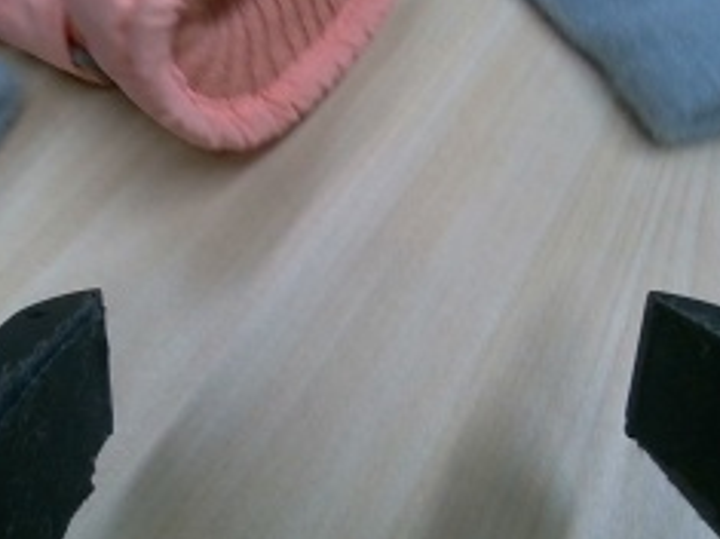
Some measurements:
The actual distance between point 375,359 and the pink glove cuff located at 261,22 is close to 7.2 cm.
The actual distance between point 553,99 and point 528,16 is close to 2.9 cm.
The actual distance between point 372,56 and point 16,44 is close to 8.1 cm.
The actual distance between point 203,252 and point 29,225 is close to 3.7 cm.
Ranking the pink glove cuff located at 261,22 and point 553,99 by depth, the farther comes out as point 553,99.
